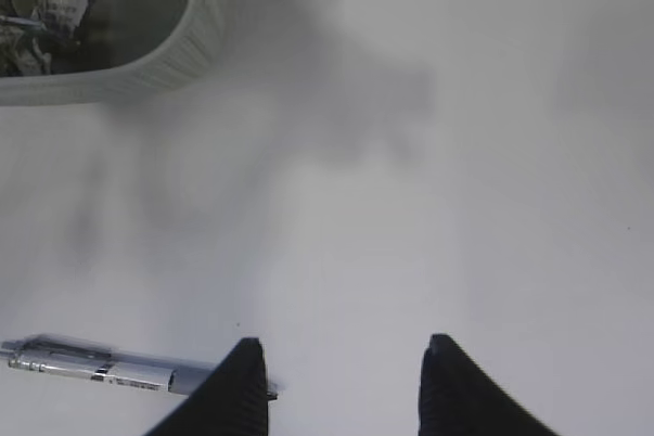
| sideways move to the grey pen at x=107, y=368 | 12 cm left |
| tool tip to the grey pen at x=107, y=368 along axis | 13 cm |
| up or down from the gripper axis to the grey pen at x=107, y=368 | down |
